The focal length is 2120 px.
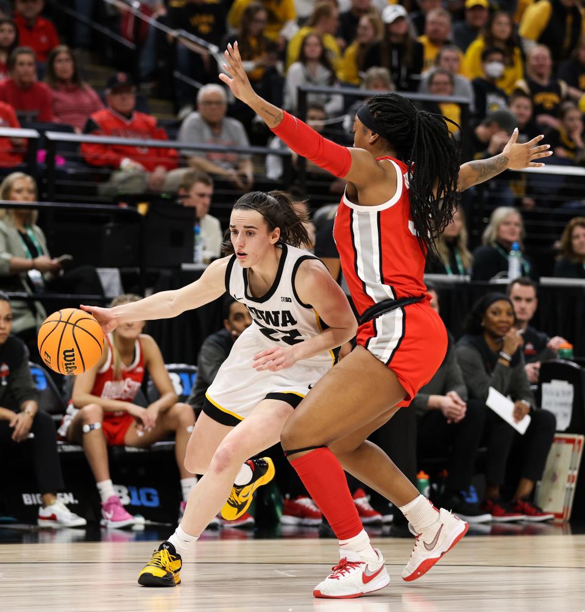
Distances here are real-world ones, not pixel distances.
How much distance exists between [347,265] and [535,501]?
7.69 m

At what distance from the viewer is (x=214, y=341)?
44.8ft

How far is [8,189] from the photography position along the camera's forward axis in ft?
48.4

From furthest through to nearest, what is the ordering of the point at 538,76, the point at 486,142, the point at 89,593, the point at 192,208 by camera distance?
1. the point at 538,76
2. the point at 486,142
3. the point at 192,208
4. the point at 89,593

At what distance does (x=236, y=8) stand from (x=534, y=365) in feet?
33.2

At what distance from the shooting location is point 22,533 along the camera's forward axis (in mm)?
11969

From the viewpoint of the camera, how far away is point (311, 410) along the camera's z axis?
7.61 m

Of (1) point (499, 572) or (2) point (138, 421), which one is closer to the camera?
(1) point (499, 572)

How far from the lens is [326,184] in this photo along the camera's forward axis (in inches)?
720

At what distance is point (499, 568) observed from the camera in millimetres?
9648

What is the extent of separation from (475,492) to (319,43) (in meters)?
7.36

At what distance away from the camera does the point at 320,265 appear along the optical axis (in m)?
8.52

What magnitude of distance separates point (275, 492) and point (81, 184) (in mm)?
3859

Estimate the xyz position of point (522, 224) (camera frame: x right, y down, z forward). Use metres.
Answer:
(1.92, -0.68, 17.67)

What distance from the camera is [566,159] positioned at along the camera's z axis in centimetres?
2186

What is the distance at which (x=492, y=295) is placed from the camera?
14734 millimetres

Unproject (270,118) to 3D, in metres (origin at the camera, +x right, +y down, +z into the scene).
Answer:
(-0.08, -0.64, 7.28)

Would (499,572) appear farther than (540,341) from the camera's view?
No

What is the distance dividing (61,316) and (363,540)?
1.61 m

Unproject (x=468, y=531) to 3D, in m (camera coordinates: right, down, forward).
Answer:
(1.09, 1.39, 13.12)

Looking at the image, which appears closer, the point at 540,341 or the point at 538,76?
the point at 540,341

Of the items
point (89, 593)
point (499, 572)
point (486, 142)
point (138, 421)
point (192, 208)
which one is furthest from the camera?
point (486, 142)

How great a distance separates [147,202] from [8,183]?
162cm
